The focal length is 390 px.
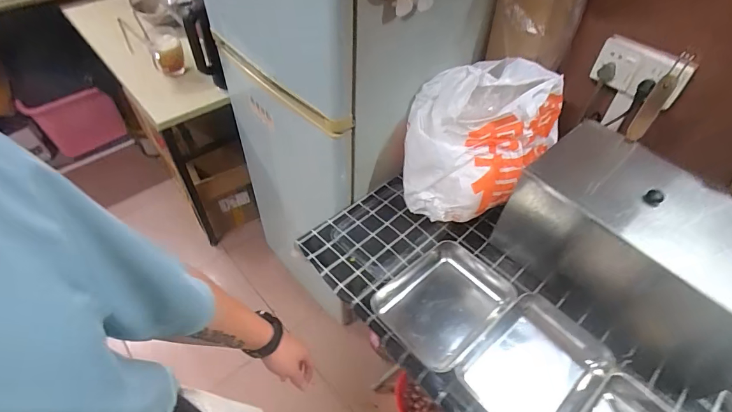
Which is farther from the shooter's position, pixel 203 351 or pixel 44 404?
pixel 203 351

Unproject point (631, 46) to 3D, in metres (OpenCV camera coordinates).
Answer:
(0.544, -0.326, 0.822)

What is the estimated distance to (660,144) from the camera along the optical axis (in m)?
0.883

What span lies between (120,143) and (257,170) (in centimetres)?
120.0

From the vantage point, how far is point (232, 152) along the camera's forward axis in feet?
5.282

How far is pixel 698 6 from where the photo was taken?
2.462ft

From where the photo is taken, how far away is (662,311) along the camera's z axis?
808 mm

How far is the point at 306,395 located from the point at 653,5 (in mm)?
1455

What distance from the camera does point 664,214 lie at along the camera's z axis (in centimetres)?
67.2

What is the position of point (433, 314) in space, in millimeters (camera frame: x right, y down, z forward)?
(143, 232, 829)

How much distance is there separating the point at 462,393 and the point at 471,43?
2.716 feet

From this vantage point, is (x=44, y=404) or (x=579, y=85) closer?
(x=44, y=404)

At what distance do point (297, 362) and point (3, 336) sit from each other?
0.482 m

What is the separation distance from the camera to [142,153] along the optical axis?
2.239 meters

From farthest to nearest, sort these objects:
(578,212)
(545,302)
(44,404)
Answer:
(545,302) → (578,212) → (44,404)

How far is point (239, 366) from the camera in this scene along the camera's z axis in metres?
1.403

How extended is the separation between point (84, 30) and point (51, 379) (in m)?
1.965

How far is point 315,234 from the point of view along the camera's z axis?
93.8cm

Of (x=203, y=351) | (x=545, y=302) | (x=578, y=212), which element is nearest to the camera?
(x=578, y=212)

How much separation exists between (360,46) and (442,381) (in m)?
0.815

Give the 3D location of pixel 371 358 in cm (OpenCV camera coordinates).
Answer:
(2.0, 54.1, 138.1)

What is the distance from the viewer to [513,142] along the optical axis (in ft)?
2.819

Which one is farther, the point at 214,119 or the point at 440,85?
the point at 214,119
